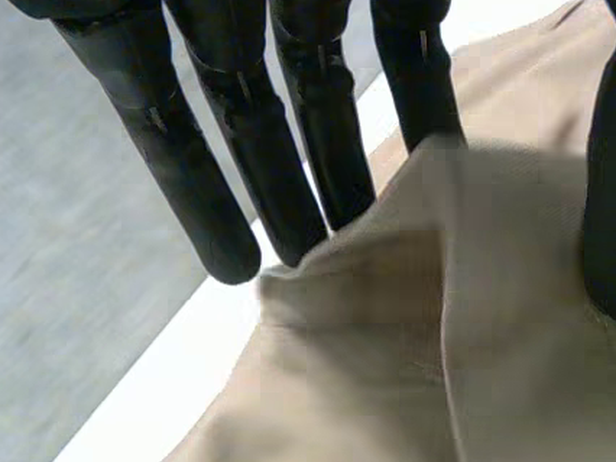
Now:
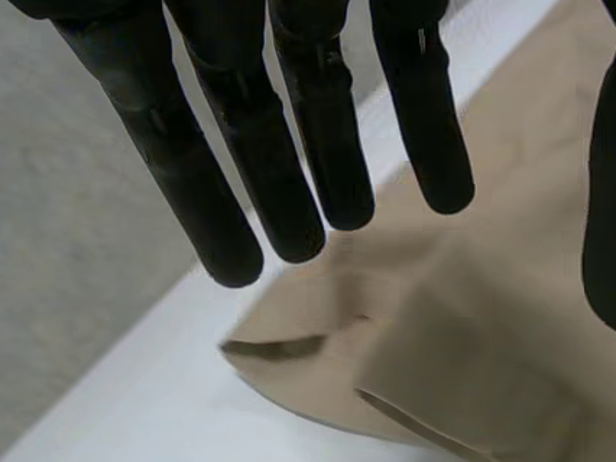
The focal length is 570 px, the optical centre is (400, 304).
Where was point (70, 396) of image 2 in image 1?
out of view
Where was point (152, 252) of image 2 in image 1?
[111, 321]
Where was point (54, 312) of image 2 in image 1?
[3, 403]
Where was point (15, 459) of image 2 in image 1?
out of view
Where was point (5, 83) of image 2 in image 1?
out of view
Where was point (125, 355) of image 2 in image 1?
[86, 449]
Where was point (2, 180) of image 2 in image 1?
out of view
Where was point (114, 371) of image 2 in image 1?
out of view
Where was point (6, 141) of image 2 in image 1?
out of view
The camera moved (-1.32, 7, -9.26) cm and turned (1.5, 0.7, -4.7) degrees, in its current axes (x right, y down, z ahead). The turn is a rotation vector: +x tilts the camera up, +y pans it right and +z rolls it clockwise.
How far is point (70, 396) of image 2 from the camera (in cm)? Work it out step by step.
In image 1: out of view, so can't triangulate
Depth by eye ≈ 64.5 cm
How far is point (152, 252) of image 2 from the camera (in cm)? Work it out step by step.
In image 1: (111, 321)
Lens distortion: small
With the camera's turn undone = (111, 321) rotated by (-1.5, -0.7, 4.7) degrees = (101, 312)
Parallax in y = 312 - 252 = 60 px
Pixels from centre = 312 - 304 = 8 px
Depth = (focal length * move down - pixels from centre * move ahead) / parallax = (570 * 7 - 8 * (-9.26)) / 60 = (3990 - (-74.08)) / 60 = 4064.08 / 60 = 67.7 cm
